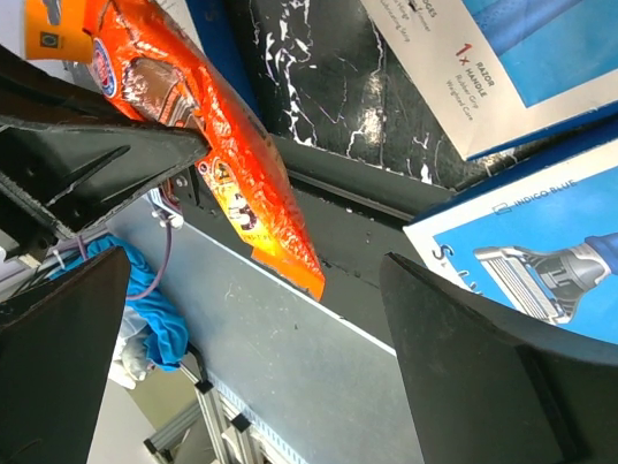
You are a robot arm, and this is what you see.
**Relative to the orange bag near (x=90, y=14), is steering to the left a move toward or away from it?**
toward

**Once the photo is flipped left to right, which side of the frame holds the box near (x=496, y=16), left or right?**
left

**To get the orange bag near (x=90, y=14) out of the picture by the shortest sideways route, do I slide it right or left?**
left

